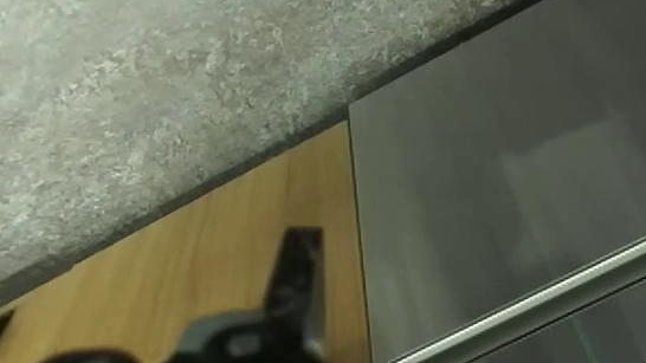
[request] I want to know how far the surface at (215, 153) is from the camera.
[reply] ~133.7 centimetres
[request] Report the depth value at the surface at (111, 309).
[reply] ~107.1 centimetres
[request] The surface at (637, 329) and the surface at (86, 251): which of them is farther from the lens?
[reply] the surface at (86, 251)
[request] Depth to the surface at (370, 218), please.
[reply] ~86.0 centimetres
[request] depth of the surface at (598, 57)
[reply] ~88.7 centimetres
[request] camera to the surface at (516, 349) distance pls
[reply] ~57.0 centimetres
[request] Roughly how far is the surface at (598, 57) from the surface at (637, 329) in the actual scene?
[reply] ~43.2 centimetres
